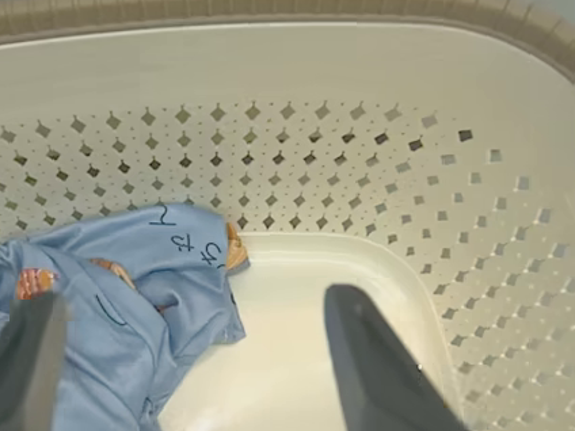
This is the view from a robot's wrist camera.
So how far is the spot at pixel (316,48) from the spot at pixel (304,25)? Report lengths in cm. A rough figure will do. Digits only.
1
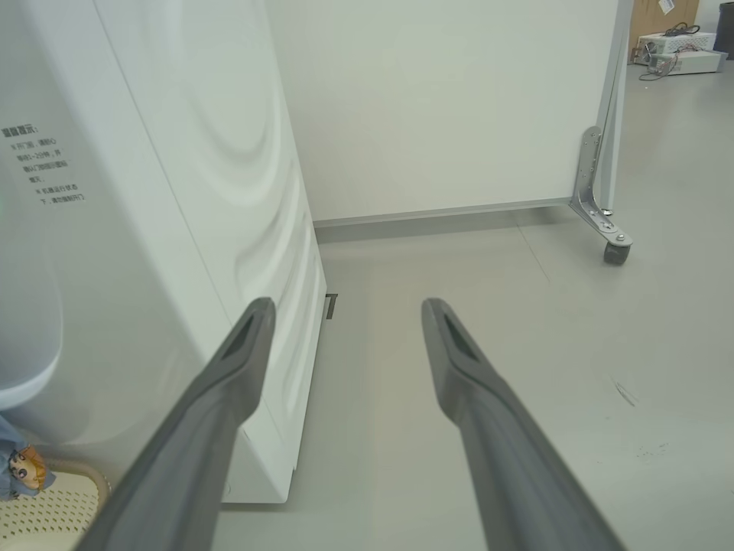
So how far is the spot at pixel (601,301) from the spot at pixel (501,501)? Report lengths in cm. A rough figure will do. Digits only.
81
